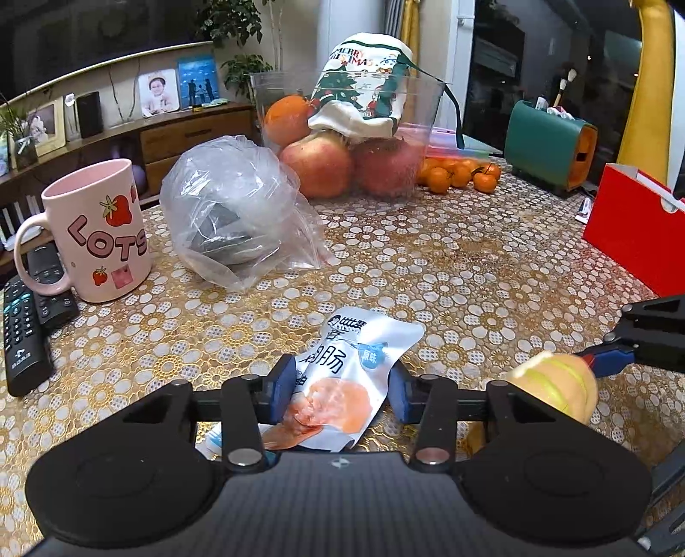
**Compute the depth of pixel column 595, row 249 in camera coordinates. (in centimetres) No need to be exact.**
31 cm.

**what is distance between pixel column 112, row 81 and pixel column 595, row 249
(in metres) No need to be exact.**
1.83 m.

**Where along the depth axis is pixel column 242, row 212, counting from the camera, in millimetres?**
209 mm.

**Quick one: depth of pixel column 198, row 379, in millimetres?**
165 mm.

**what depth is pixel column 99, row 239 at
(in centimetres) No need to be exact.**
18 cm.

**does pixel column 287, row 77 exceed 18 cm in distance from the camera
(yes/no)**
Yes.

